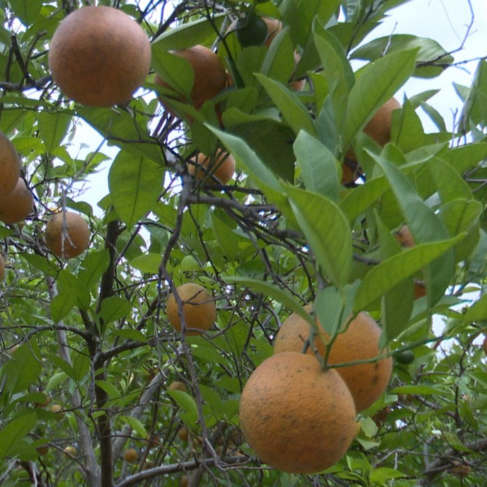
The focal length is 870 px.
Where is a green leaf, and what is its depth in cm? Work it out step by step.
Pixel: (398, 271)
Endpoints: (354, 300), (462, 234)
Span in pixels = √((462 - 354)² + (300 - 234)²) = 127 px
Actual span ≈ 7.2 cm
Distance from the camera = focal length · actual span / span in pixels = 870 · 7.2 / 127 = 49.3 cm
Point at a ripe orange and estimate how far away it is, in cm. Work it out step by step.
Pixel: (296, 413)
Endpoints: (262, 364), (332, 464)
Span in pixels = √((332 - 262)² + (464 - 364)²) = 122 px
Actual span ≈ 7.5 cm
Distance from the camera = focal length · actual span / span in pixels = 870 · 7.5 / 122 = 53.5 cm
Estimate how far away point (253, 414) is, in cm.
54.5
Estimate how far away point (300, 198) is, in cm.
48.5
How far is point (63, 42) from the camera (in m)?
0.627
